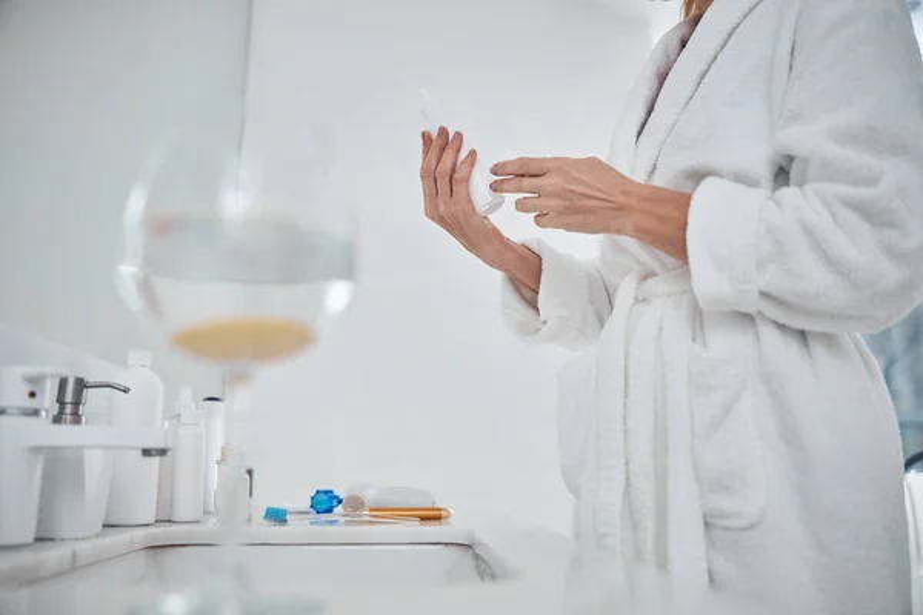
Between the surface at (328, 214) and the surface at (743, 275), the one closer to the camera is the surface at (328, 214).
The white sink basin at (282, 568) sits 105.1cm from the camera.
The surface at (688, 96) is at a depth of 96.6cm.
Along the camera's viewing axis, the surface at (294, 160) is 60.8cm out.
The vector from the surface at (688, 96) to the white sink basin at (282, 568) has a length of 59.7cm.
